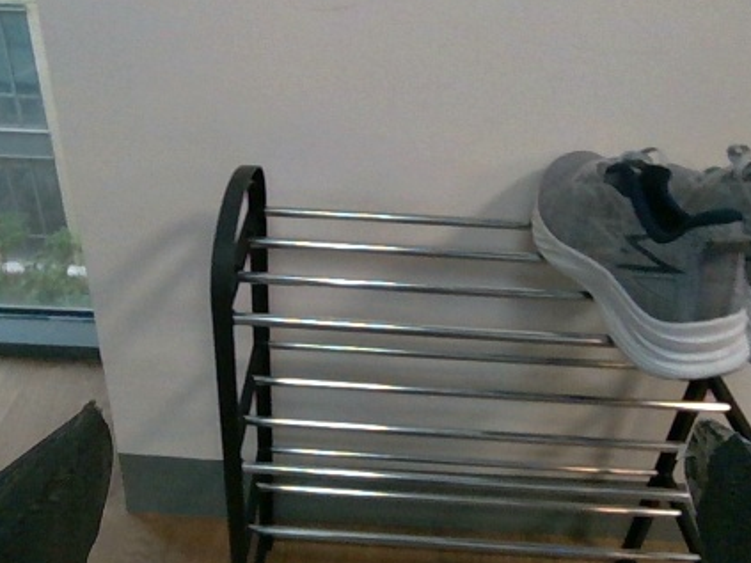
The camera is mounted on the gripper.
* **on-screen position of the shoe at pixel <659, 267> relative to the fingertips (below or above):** Above
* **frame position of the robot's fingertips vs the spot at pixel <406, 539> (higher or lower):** Higher
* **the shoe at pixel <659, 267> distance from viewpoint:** 17.8 in
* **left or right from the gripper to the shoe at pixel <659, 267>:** Right
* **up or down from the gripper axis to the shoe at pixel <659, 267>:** Down
